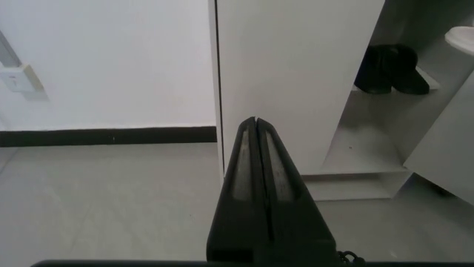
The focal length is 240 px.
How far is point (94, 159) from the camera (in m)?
0.758
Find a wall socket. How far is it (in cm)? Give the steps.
Pixel: (18, 77)
Opposite edges: (21, 65), (22, 91)
Span in the image = √((22 − 21)² + (91 − 65)²) = 26 px
Real span ≈ 7.0 cm
Depth = focal length × real span / span in the image = 240 × 7.0 / 26 = 64.6 cm
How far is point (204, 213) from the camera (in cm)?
63.2
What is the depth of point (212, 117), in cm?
75.1
